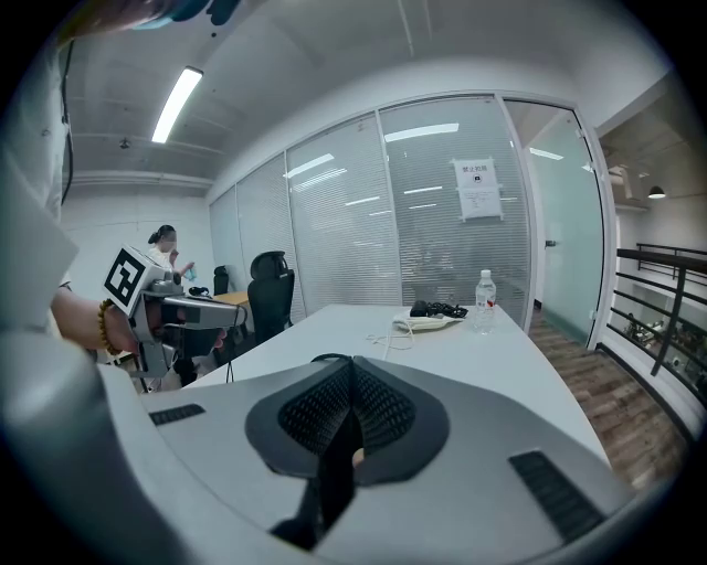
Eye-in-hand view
So how much further back is the spot at <217, 259> than the spot at <275, 193>, then? Reply in plain English.
Answer:
The spot at <217, 259> is 0.85 meters farther back.
closest to cam between the spot at <230, 148> and the spot at <484, 265>? Reply in plain English.
Answer:
The spot at <484, 265> is closer to the camera.
Is it the case that the spot at <278, 170> is closer to the camera than the spot at <474, 276>?
Answer:
no
